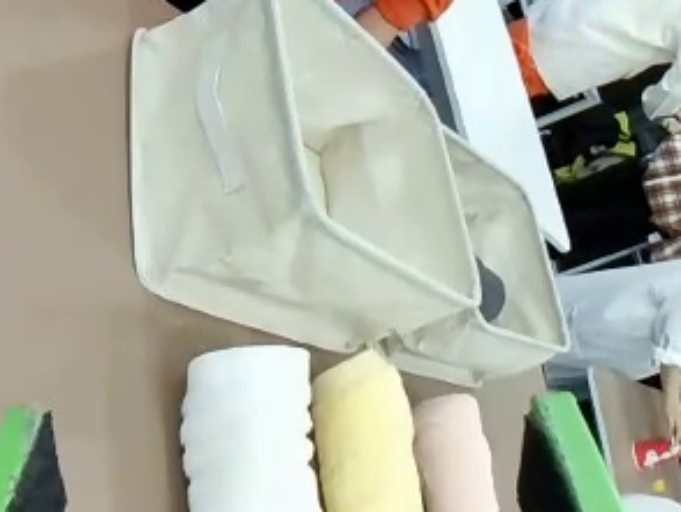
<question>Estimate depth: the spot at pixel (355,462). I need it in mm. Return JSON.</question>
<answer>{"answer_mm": 627}</answer>
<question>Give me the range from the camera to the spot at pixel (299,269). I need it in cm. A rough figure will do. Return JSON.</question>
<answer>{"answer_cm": 55}</answer>
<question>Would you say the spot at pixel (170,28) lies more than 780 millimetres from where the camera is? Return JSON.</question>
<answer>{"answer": false}</answer>
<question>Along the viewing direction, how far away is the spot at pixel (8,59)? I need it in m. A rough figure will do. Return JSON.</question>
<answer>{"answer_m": 0.50}</answer>
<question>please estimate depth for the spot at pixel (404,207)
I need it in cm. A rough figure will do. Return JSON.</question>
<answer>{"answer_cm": 78}</answer>
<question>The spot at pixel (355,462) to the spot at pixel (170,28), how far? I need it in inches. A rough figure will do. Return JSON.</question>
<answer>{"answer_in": 14}</answer>
